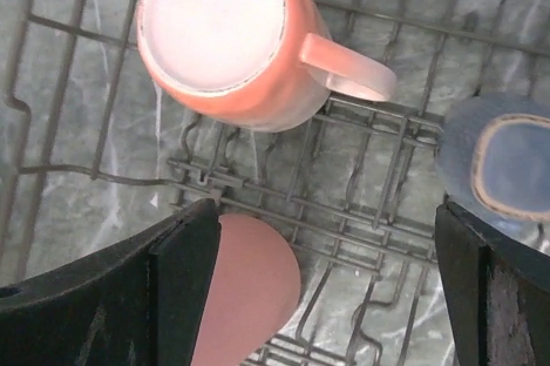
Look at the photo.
What direction should the gripper shift laterally to get closer to the small grey-blue cup?
[A] left
[B] right
=> [B]
If the robot picked up the small grey-blue cup and carried it over to the pale pink ceramic mug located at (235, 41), would it move up or down in the image?
[A] up
[B] down
=> [A]
Compared with the pale pink ceramic mug, is the small grey-blue cup further right or left in the photo?
[A] right
[B] left
=> [A]
